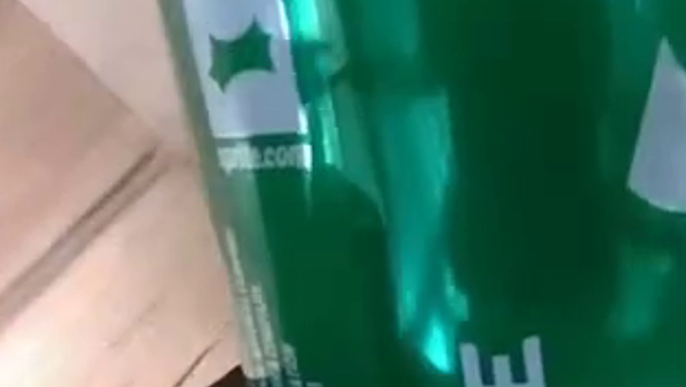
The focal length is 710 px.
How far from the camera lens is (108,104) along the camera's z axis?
118 millimetres

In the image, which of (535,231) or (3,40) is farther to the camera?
(3,40)

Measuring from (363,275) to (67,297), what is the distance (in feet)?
0.259

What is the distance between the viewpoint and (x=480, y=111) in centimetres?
5.6

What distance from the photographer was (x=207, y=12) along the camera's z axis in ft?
0.216

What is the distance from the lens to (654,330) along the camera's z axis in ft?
0.184

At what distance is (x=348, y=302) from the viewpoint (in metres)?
0.063

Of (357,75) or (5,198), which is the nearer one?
(357,75)

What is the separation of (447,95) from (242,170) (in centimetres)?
2.1

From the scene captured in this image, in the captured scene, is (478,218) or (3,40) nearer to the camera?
(478,218)

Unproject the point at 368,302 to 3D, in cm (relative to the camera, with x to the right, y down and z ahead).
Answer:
(0.2, 0.9, 6.2)

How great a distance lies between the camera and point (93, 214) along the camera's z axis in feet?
0.400

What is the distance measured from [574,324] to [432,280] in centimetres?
1.3

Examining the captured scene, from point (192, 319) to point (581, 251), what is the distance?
0.084 metres

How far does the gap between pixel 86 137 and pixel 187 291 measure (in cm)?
2.8

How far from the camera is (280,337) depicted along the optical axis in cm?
6.9

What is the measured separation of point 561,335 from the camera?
57 mm

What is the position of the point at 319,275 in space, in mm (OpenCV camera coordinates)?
(-2, 7, 64)

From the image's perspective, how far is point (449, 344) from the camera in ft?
0.195

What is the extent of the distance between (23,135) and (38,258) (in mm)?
20

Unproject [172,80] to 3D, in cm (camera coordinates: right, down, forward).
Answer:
(-2.5, -1.7, 11.7)
